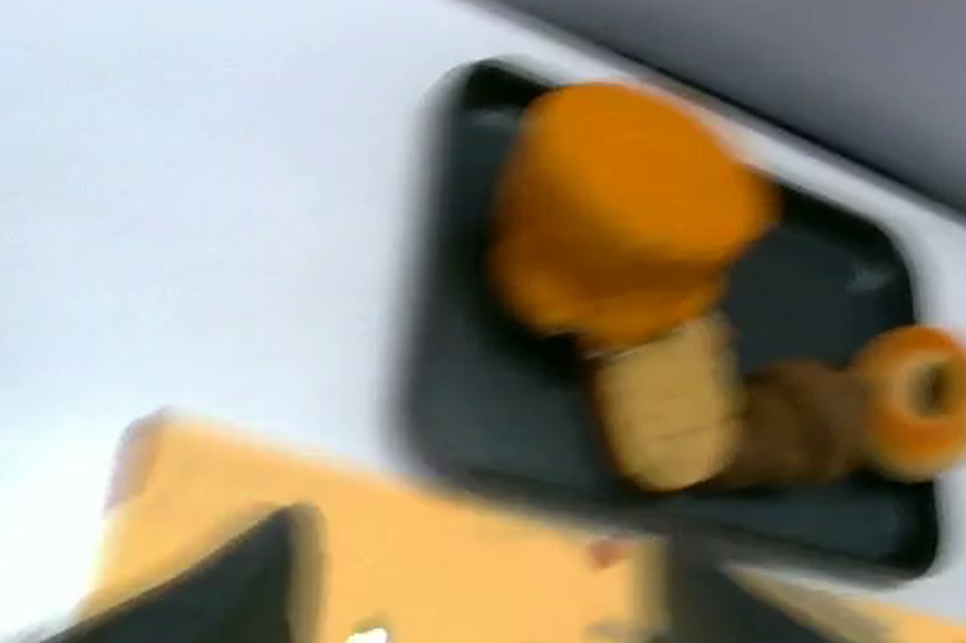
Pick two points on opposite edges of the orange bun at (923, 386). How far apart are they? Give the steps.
True span ≈ 9.1 cm
Edges: (913, 325), (939, 472)
Span in the image = √((939 − 913)² + (472 − 325)²) = 149 px
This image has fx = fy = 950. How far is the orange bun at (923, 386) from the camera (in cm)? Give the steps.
Distance from the camera = focal length × true span / span in the image = 950 × 9.1 / 149 = 58.0 cm
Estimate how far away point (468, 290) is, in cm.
47.3
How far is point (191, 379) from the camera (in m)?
0.401
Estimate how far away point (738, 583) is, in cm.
10.6
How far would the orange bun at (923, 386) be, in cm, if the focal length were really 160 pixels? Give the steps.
Distance from the camera = focal length × true span / span in the image = 160 × 9.1 / 149 = 9.8 cm
